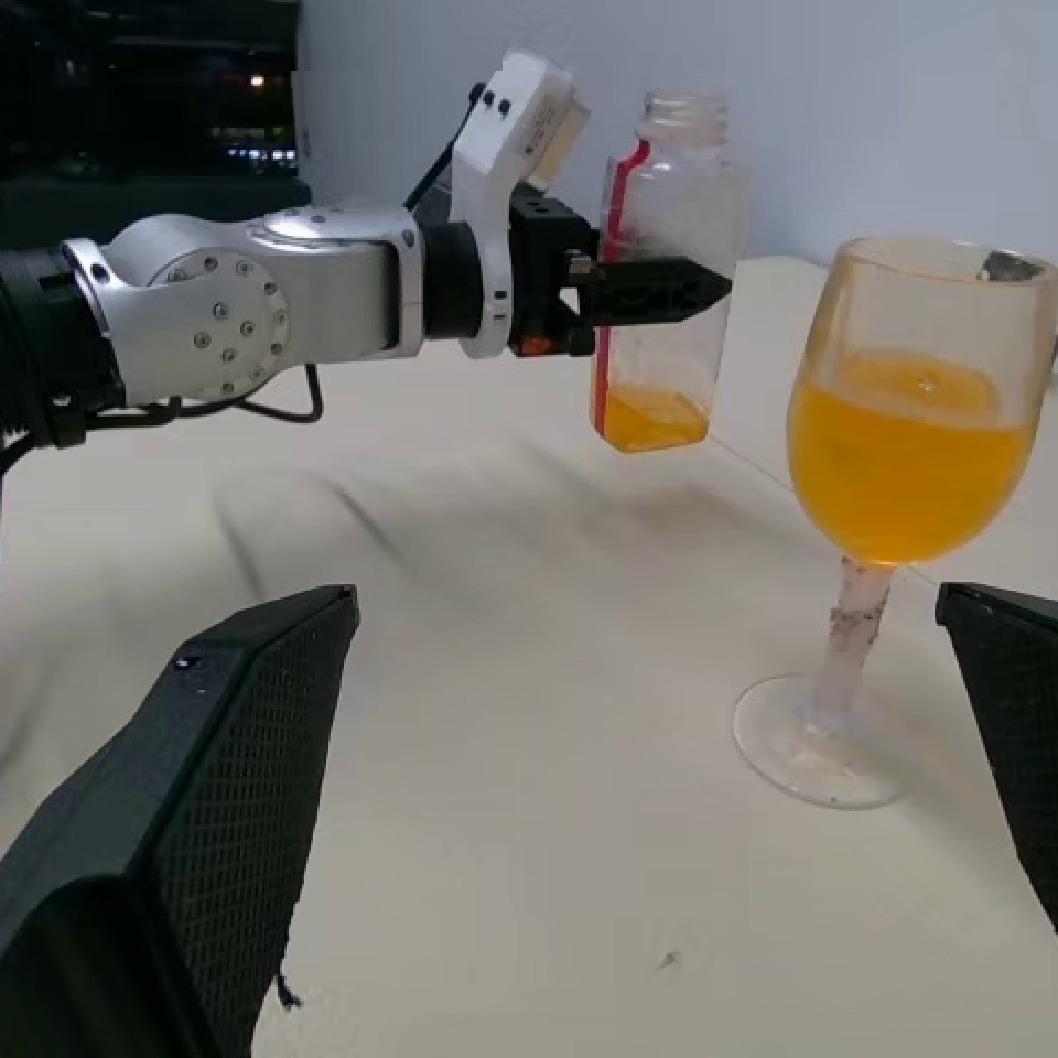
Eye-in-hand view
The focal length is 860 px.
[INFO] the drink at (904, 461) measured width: 2.4 inches
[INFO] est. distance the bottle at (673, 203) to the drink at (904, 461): 7.0 inches
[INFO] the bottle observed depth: 13.8 inches
